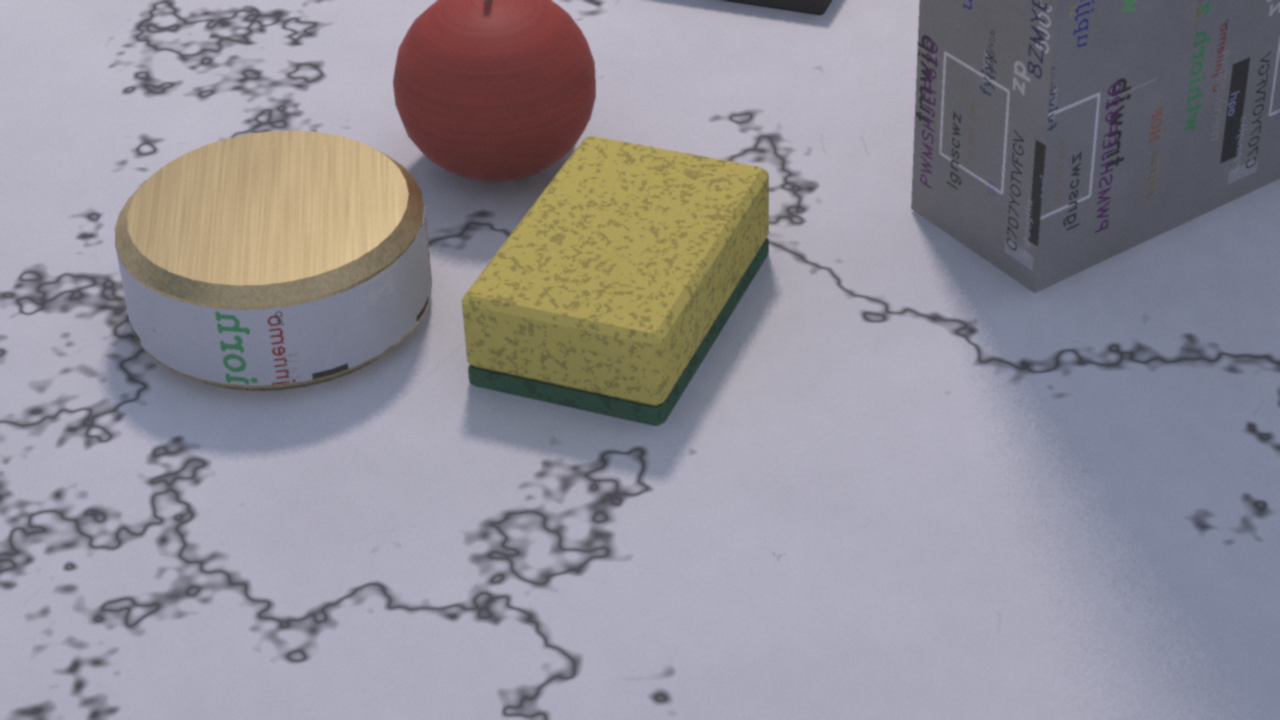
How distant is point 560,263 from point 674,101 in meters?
0.138

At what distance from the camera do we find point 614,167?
0.704 metres

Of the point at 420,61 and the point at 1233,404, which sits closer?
the point at 1233,404

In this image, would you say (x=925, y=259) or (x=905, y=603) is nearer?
(x=905, y=603)

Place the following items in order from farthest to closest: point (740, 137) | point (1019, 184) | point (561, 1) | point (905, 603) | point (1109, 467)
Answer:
point (561, 1) → point (740, 137) → point (1019, 184) → point (1109, 467) → point (905, 603)

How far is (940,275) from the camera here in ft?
2.325

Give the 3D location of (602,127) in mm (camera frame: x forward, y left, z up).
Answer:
(778, 12, 73)

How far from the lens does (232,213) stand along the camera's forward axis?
68.2 cm

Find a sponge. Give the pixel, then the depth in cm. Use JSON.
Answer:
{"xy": [618, 280], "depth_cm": 66.0}

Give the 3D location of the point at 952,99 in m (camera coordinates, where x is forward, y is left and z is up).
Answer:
(0.697, -0.087, 0.073)

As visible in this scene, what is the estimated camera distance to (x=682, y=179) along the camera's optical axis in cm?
69.8

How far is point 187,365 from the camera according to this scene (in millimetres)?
672

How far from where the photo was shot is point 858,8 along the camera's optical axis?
2.735 feet

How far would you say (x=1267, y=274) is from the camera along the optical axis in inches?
27.71

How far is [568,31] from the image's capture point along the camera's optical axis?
0.732 m
